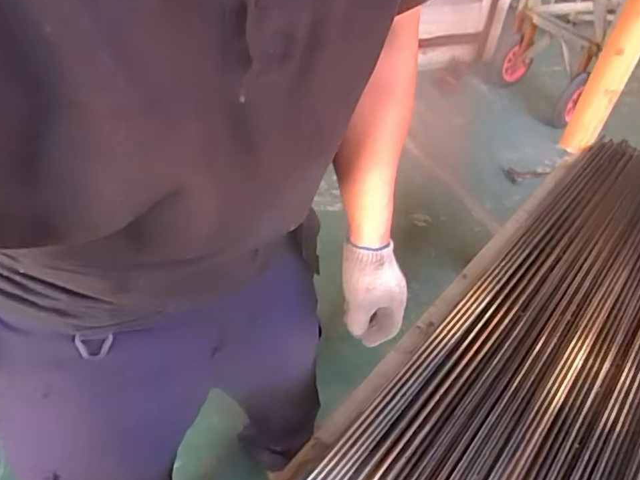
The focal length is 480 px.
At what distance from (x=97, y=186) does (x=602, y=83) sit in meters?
1.294

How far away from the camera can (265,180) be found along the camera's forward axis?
0.363 m

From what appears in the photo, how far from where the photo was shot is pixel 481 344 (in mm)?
810

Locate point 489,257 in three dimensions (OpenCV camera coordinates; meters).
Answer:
(0.368, 0.039, 1.003)

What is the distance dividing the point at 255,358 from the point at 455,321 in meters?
0.373

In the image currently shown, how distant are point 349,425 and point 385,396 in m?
0.080

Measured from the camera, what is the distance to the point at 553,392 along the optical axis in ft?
2.365

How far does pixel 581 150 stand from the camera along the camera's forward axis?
129.4 centimetres

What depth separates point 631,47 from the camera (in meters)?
1.137

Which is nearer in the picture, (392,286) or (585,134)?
(392,286)

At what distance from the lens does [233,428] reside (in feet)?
4.040

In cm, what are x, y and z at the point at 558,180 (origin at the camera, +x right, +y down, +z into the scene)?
(63.7, -15.6, 123.7)

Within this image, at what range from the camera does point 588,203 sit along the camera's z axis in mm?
1145

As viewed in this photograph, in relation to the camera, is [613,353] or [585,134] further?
[585,134]

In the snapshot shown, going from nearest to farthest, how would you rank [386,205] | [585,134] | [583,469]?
[386,205]
[583,469]
[585,134]

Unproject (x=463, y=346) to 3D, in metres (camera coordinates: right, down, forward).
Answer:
(0.254, 0.189, 0.808)

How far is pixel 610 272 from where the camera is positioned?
3.068 feet

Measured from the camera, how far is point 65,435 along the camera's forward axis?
54.5 cm

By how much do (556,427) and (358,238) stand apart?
43.9 cm

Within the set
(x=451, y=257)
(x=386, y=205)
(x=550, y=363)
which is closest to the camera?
(x=386, y=205)

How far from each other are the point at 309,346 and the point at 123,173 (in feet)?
1.816

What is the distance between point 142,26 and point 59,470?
55.2 cm

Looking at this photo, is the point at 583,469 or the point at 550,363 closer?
the point at 583,469
